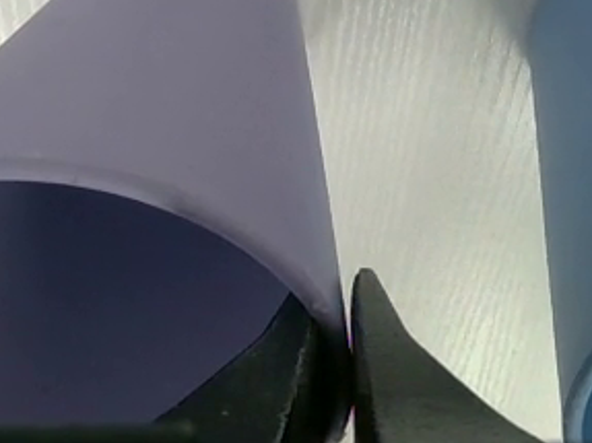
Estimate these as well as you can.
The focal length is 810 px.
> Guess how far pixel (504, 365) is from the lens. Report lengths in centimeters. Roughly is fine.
About 32 cm from the camera.
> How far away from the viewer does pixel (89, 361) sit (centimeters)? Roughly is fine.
Around 17 cm.
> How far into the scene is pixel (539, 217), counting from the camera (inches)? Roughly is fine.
I'd estimate 10 in.
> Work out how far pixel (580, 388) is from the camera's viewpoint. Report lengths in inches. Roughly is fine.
It's about 5 in away.
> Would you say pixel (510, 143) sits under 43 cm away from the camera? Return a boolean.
true
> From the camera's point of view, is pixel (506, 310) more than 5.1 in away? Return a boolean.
true
